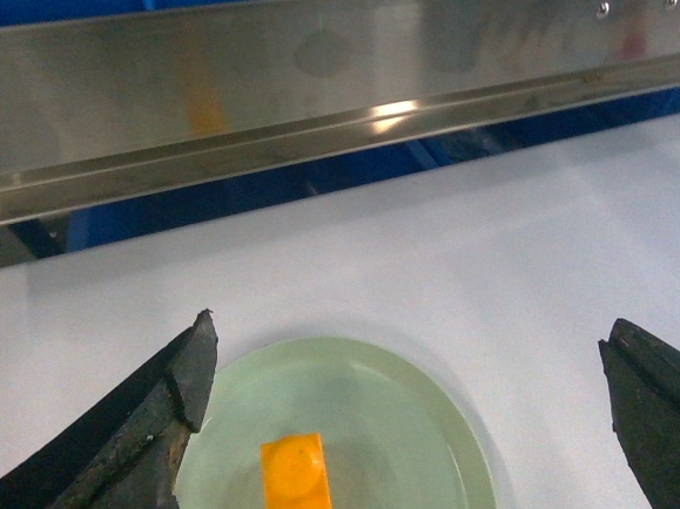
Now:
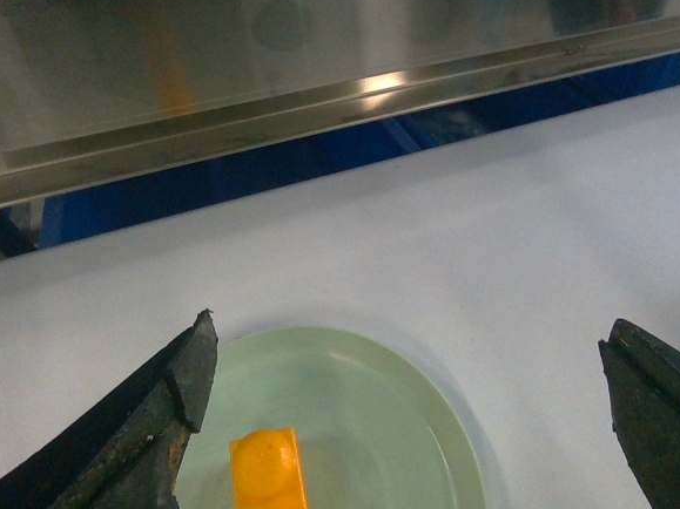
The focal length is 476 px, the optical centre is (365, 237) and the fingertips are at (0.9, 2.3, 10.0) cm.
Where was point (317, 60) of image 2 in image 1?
[351, 86]
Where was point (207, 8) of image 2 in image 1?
[250, 39]
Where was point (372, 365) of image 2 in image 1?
[390, 375]
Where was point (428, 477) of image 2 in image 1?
[441, 483]
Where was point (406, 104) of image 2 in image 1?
[430, 127]
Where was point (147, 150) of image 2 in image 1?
[173, 167]
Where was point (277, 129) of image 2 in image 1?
[308, 148]
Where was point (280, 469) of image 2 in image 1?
[310, 472]
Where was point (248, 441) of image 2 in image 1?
[280, 445]
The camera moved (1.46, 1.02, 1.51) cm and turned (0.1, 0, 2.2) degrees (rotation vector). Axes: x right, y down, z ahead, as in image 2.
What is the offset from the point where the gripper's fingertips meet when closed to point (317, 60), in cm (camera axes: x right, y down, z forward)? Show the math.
In image 1: (351, 86)
Lens distortion: small
With the camera's turn undone = (351, 86) rotated by (-0.1, 0, -2.2) degrees = (345, 88)
Parallax in x = 345 − 317 = 28 px
Pixels from centre = 345 − 365 = -20 px
Depth = (focal length × move right − pixels from centre × move ahead) ÷ parallax = (476 × 1.46 − (-20) × 1.51) ÷ 28 = (694.96 − (-30.2)) ÷ 28 = 725.16 ÷ 28 = 25.9 cm
Right of the camera = (x − centre x) × depth ÷ focal length = (317 − 365) × 25.9 ÷ 476 = -2.6 cm
Down from the camera = (y − centre y) × depth ÷ focal length = (60 − 237) × 25.9 ÷ 476 = -9.6 cm
From the fingertips = (right, down, depth) − fingertips = (-2.6, -9.6, 25.9) − (0.9, 2.3, 10.0) = (-3.5, -11.9, 15.9) cm
Would closing now pinch that exact spot? no
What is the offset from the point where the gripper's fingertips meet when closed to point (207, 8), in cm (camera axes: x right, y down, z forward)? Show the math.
In image 1: (250, 39)
Lens distortion: small
With the camera's turn undone = (250, 39) rotated by (-0.1, 0, -2.2) degrees = (243, 45)
Parallax in y = 45 − 8 = 37 px
Pixels from centre = 45 − 237 = -192 px
Depth = (focal length × move down − pixels from centre × move ahead) ÷ parallax = (476 × 1.02 − (-192) × 1.51) ÷ 37 = (485.52 − (-289.92)) ÷ 37 = 775.44 ÷ 37 = 21.0 cm
Right of the camera ≈ -7.1 cm
Down from the camera ≈ -10.2 cm
From the fingertips = (right, down, depth) − fingertips = (-7.1, -10.2, 21.0) − (0.9, 2.3, 10.0) = (-8.0, -12.5, 11.0) cm
Would closing now pinch that exact spot? no
